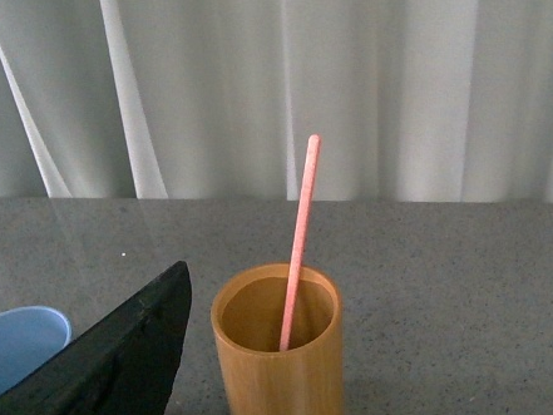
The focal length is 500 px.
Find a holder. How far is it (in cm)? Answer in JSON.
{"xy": [279, 385], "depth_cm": 28.9}
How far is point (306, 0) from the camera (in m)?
0.510
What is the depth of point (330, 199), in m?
0.653
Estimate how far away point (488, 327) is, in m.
0.460
